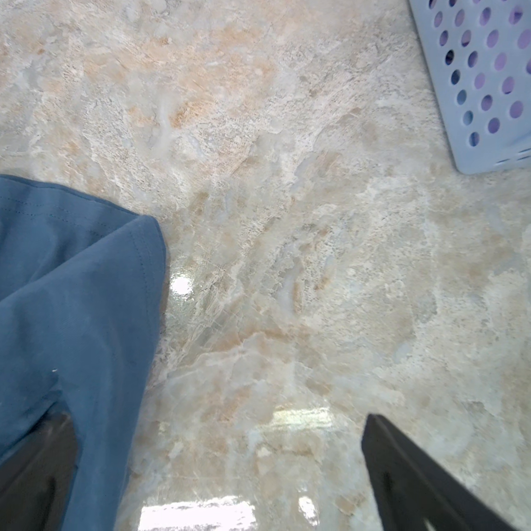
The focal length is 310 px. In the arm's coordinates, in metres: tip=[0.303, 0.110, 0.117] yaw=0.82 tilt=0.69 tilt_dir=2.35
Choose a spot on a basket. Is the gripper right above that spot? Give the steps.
Basket: at (519, 117)
Where the gripper would land: (221, 379)
Gap right in the image ≈ 0.165 m
Gap up in the image ≈ 0.139 m
Image right, in the arm's axes = (cos(yaw), sin(yaw)) = (cos(0.82), sin(0.82)) = (0.682, 0.731)
Image up, in the arm's axes = (-sin(yaw), cos(yaw)) = (-0.731, 0.682)
Move = gap right * image right + gap up * image up = 0.165 * (0.682, 0.731) + 0.139 * (-0.731, 0.682) = (0.011, 0.215) m
Goal = tip + move = (0.303, 0.110) + (0.011, 0.215) = (0.314, 0.325) m
Length of the move = sqrt(0.011^2 + 0.215^2) = 0.215 m
Lined up (within 0.02 m)? 0.215 >= 0.02, so no
